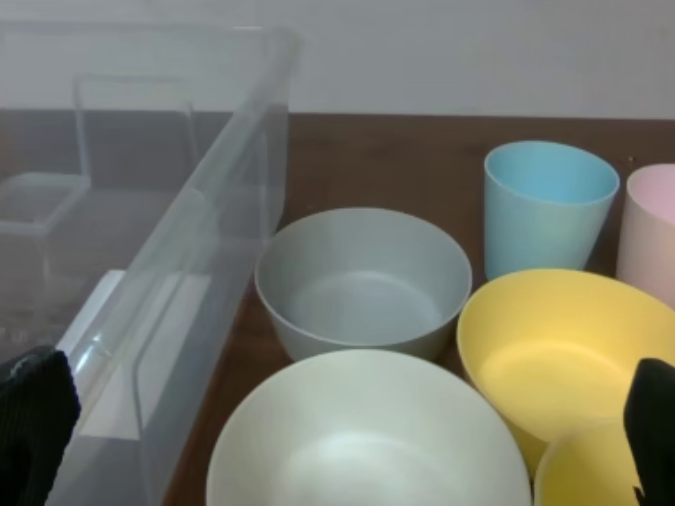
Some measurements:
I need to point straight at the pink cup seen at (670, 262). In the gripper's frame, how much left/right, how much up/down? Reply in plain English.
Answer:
Aligning the claw with the pink cup seen at (670, 262) in the end effector's frame takes 6.9 inches to the right and 3.6 inches down.
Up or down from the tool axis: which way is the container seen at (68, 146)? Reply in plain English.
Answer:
For pointing at the container seen at (68, 146), the required vertical shift in the gripper frame is down.
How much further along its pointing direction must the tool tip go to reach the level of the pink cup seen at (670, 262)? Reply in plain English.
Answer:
Counting only the direction the gripper points, the pink cup seen at (670, 262) is ahead of the jaw tips by 7.6 inches.
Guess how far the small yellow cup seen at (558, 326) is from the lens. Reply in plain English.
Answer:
Along the camera's viewing axis, the small yellow cup seen at (558, 326) is 13.0 inches out.
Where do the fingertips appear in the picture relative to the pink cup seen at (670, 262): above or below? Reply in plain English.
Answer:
In the picture, the fingertips are below the pink cup seen at (670, 262).
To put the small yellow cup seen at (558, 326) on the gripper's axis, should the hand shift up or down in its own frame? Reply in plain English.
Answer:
To aim directly at the small yellow cup seen at (558, 326), the end effector must shift, in its own frame, down.
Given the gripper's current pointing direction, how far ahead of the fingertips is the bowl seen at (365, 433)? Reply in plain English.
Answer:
Projected onto the approach axis, the distance from the fingertips to the bowl seen at (365, 433) comes to 5.0 inches.
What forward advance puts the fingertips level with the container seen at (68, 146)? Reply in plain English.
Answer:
In the gripper's forward direction, the gap from the tips to the container seen at (68, 146) measures 14.6 inches.
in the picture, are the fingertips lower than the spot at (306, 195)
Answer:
Yes.
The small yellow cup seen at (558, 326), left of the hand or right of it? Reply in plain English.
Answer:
Aligning the TCP with the small yellow cup seen at (558, 326) requires a shift to the right.
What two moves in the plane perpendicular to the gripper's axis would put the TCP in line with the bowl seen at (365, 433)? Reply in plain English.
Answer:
Lining up the fingers on the bowl seen at (365, 433) means moving them 0.4 inches to the right and 5.7 inches down.
